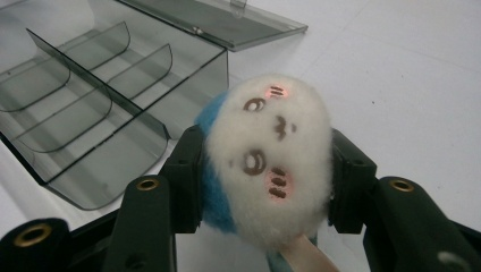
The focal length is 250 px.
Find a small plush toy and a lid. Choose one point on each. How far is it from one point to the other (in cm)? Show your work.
Small plush toy: at (262, 121), depth ≈ 8.3 cm
Lid: at (237, 25), depth ≈ 26.0 cm
Gap in the image plane ≈ 11.2 cm
Depth gap = 26.0 - 8.3 = 17.7 cm
Distance = √(gap in the image plane² + depth gap²) = √(11.2² + 17.7²) = 20.9 cm
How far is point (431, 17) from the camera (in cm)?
27.1
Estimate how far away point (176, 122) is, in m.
0.16
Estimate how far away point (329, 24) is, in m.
0.26
